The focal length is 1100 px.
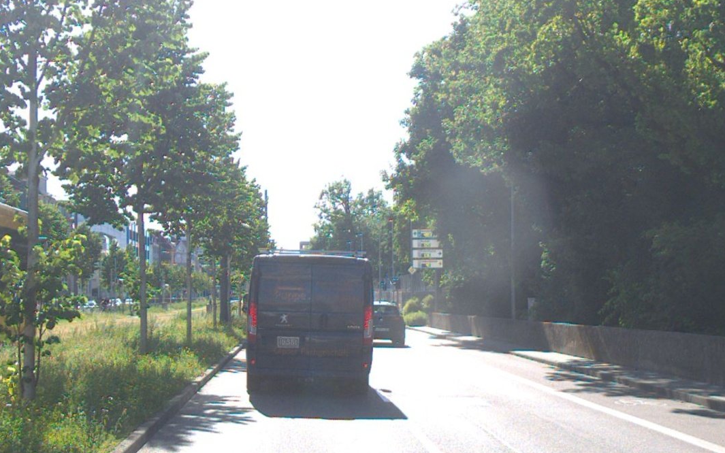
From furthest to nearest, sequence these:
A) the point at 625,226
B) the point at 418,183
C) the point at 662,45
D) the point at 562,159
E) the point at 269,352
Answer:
the point at 418,183
the point at 562,159
the point at 625,226
the point at 662,45
the point at 269,352

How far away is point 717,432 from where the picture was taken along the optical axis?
43.8 feet

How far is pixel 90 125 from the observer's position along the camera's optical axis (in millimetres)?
12540

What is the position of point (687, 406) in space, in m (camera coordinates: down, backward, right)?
(2.61, -16.76, 4.90)

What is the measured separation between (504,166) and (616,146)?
26.4 ft

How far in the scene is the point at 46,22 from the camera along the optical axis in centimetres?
1144

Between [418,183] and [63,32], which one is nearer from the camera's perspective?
[63,32]

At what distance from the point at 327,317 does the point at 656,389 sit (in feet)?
22.2

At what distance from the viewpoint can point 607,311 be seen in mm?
30751

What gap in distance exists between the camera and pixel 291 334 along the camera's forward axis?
1671 centimetres

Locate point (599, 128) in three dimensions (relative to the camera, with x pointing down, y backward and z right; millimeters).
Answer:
(-2553, -30811, 6507)

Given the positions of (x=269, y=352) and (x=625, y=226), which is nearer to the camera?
(x=269, y=352)

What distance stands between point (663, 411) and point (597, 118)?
722 inches

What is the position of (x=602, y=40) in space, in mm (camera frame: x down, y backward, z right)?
(-3786, -24042, 5113)

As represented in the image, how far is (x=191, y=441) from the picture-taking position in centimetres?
1138

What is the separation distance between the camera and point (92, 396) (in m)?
13.1

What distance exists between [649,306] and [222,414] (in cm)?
1515

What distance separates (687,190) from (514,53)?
17.3 ft

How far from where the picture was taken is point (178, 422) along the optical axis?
42.9 feet

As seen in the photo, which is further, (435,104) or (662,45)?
(435,104)

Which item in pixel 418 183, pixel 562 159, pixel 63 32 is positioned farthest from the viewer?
pixel 418 183

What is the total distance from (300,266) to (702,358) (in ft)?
27.1

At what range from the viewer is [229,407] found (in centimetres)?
1504
